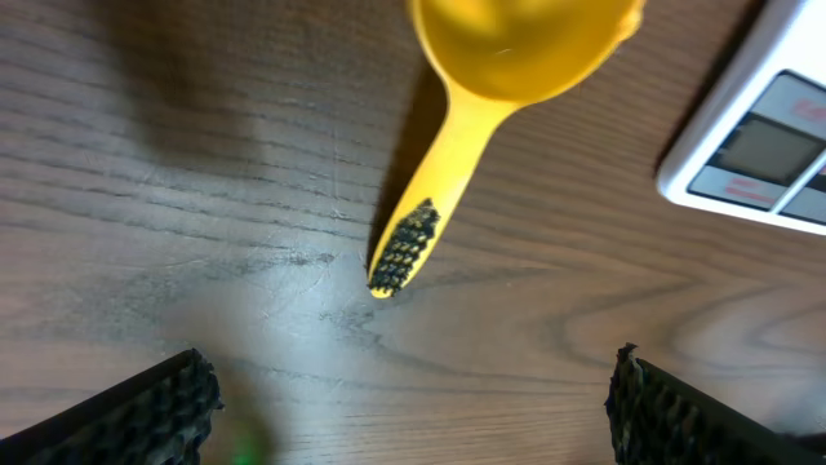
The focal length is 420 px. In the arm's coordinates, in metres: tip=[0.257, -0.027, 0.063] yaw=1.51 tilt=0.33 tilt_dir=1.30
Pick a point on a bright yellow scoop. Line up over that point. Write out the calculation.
Bright yellow scoop: pixel (514, 51)
Going straight down, the gripper lands at: (348, 225)
Offset right in the picture ≈ 0.054 m
Offset up in the picture ≈ 0.060 m
Picture right, in the arm's axes = (cos(yaw), sin(yaw)) = (cos(1.51), sin(1.51)) = (0.061, 0.998)
Picture up, in the arm's axes = (-sin(yaw), cos(yaw)) = (-0.998, 0.061)
Move = offset right · picture right + offset up · picture up = 0.054 · (0.061, 0.998) + 0.060 · (-0.998, 0.061) = (-0.057, 0.058) m
New position = tip + move = (0.257, -0.027) + (-0.057, 0.058) = (0.200, 0.031) m
Distance to move = √((-0.057)² + 0.058²) = 0.081 m
Already lined up (within 0.02 m)? 0.081 ≥ 0.02, so no
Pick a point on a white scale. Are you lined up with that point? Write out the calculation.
White scale: pixel (744, 165)
Going straight down, the gripper lands at: (348, 225)
Offset right in the picture ≈ 0.170 m
Offset up in the picture ≈ 0.012 m
Picture right, in the arm's axes = (cos(yaw), sin(yaw)) = (cos(1.51), sin(1.51)) = (0.061, 0.998)
Picture up, in the arm's axes = (-sin(yaw), cos(yaw)) = (-0.998, 0.061)
Move = offset right · picture right + offset up · picture up = 0.170 · (0.061, 0.998) + 0.012 · (-0.998, 0.061) = (-0.002, 0.170) m
New position = tip + move = (0.257, -0.027) + (-0.002, 0.170) = (0.255, 0.143) m
Distance to move = √((-0.002)² + 0.170²) = 0.170 m
Lined up (within 0.02 m)? 0.170 ≥ 0.02, so no
